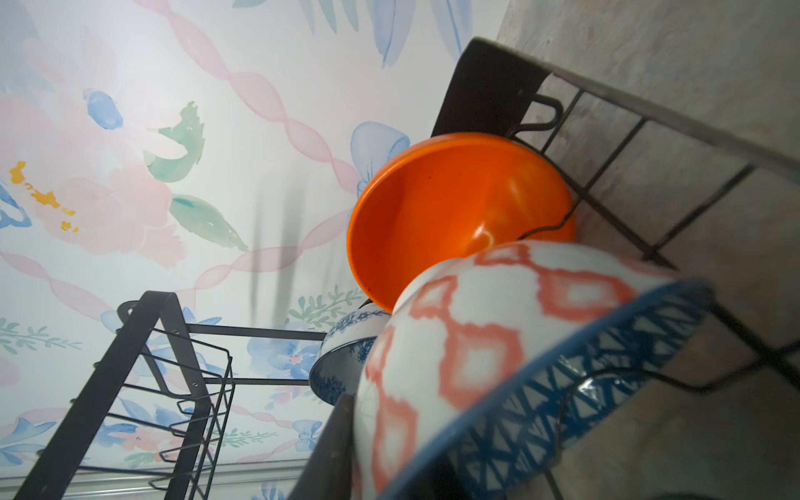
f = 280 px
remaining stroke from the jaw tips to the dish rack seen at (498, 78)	10.2 centimeters
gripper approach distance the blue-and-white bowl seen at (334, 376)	11.2 centimeters
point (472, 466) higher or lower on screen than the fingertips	lower
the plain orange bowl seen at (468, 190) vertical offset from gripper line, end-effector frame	up: 4.9 centimeters
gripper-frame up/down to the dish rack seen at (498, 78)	up: 9.7 centimeters
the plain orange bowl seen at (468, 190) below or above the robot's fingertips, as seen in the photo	above
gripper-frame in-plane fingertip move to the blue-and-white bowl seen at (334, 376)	left: 3.6 centimeters / down: 11.5 centimeters
